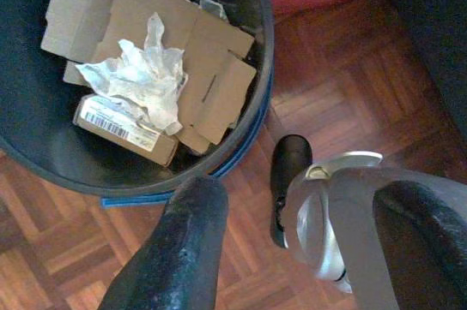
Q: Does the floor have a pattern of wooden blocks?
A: Yes, it does.
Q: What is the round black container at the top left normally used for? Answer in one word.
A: Rubbish
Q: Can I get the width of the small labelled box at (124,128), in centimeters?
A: The true width of the small labelled box at (124,128) is 3.7 centimetres.
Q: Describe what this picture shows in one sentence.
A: Seen from above, a dark round bin holding flattened cardboard and a crumpled white tissue stands on a reddish parquet floor, with two dark gripper fingers and a white and black object in the foreground.
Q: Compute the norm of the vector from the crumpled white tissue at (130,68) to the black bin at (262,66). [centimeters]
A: From the crumpled white tissue at (130,68) to the black bin at (262,66) it is 19.8 centimetres.
